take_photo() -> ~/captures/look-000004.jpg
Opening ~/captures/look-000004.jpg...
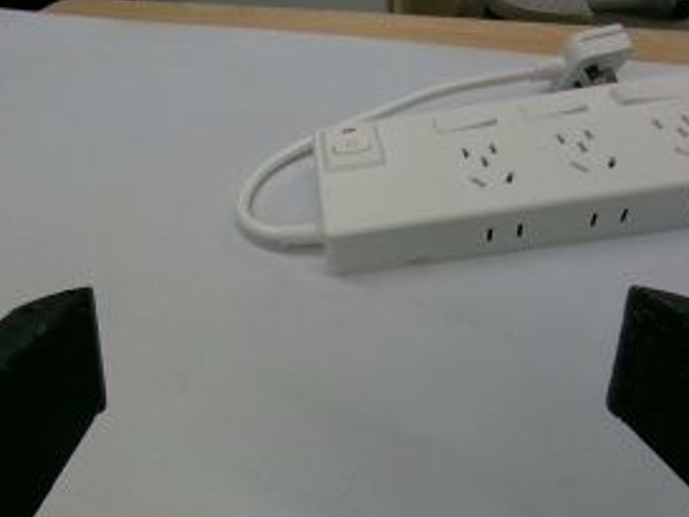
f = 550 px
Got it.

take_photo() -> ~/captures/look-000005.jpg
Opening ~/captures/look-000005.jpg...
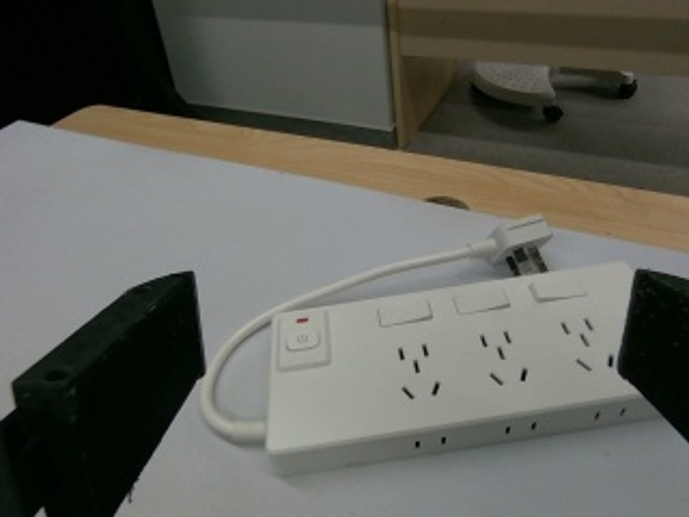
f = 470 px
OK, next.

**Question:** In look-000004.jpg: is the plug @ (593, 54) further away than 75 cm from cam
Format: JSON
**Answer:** {"value": false}

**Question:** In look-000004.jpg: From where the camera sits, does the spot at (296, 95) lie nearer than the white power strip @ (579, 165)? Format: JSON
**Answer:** {"value": false}

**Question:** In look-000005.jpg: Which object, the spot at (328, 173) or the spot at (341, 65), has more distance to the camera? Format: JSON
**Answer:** {"value": "spot at (341, 65)"}

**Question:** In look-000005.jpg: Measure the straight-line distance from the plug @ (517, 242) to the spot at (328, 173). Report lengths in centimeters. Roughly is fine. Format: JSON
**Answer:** {"value_cm": 24}

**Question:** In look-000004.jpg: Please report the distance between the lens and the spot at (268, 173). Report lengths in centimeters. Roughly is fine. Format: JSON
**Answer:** {"value_cm": 31}

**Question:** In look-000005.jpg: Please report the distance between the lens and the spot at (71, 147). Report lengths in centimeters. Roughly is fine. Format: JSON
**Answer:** {"value_cm": 54}

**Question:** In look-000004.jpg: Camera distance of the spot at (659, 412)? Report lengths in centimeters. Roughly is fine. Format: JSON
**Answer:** {"value_cm": 9}

